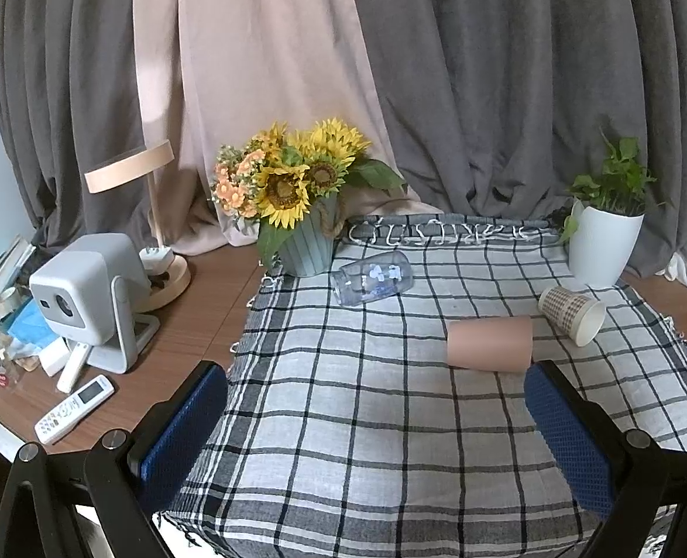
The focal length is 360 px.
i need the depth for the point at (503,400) 39.0cm.
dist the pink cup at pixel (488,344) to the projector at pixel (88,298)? 53.2cm.
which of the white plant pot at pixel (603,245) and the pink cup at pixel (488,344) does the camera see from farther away The white plant pot.
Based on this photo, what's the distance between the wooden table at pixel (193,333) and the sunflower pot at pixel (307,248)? 24.9cm.
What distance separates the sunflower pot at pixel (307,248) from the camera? 63.4cm.
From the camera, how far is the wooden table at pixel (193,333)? 56.6cm.
